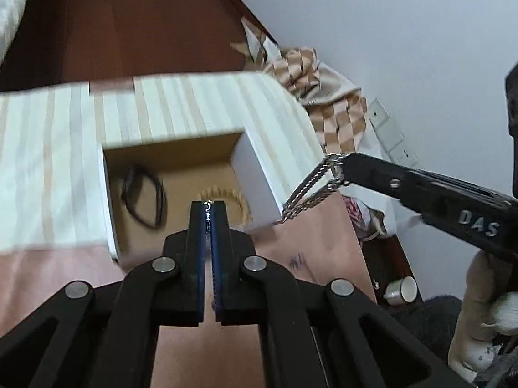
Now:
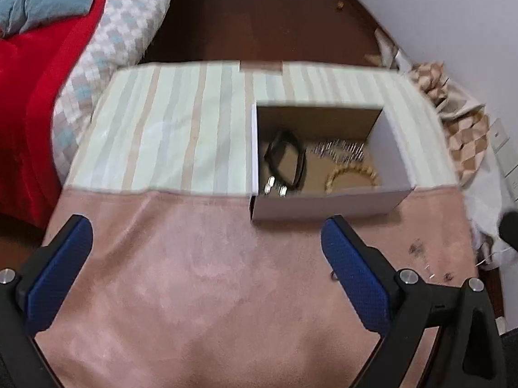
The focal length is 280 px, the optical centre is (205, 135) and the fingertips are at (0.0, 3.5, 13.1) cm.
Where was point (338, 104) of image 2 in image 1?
[194, 135]
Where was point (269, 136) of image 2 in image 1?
[122, 174]
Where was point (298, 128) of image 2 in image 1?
[152, 161]
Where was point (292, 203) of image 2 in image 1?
[156, 245]
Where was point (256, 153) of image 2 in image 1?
[107, 201]
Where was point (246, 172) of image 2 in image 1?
[104, 217]
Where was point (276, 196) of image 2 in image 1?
[138, 240]
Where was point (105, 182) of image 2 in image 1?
out of view
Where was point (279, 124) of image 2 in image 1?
[130, 161]
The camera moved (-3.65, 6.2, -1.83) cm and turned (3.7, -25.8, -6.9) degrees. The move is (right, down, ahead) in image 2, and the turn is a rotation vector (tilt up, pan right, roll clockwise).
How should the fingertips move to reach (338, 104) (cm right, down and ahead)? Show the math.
Match in image 1: (194, 135)
Lens distortion: large, but it has little effect on this depth
With the camera's turn undone = (194, 135) rotated by (-3.7, 25.8, 6.9) degrees = (326, 161)
Parallax in y = 161 - 104 = 57 px
Pixels from centre = 161 - 135 = 26 px
Depth = (focal length · move down - pixels from centre · move ahead) / parallax = (280 · 6.2 - 26 · (-1.83)) / 57 = (1736 - (-47.58)) / 57 = 1783.58 / 57 = 31.3 cm
Right of the camera ≈ 16.3 cm
Down from the camera ≈ -3.7 cm
Offset = (right, down, depth) - fingertips = (16.3, -3.7, 31.3) - (0.0, 3.5, 13.1) = (16.3, -7.2, 18.2) cm
Between the fingers? no
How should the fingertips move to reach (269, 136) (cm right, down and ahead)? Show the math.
Match in image 1: (122, 174)
Lens distortion: small
With the camera's turn undone = (122, 174) rotated by (-3.7, 25.8, 6.9) degrees = (245, 189)
Parallax in y = 189 - 136 = 53 px
Pixels from centre = 189 - 135 = 54 px
Depth = (focal length · move down - pixels from centre · move ahead) / parallax = (280 · 6.2 - 54 · (-1.83)) / 53 = (1736 - (-98.82)) / 53 = 1834.82 / 53 = 34.6 cm
Right of the camera = (x - centre x) · depth / focal length = (269 - 205) · 34.6 / 280 = 7.9 cm
Down from the camera = (y - centre y) · depth / focal length = (136 - 135) · 34.6 / 280 = 0.1 cm
Offset = (right, down, depth) - fingertips = (7.9, 0.1, 34.6) - (0.0, 3.5, 13.1) = (7.9, -3.4, 21.5) cm
Between the fingers? no
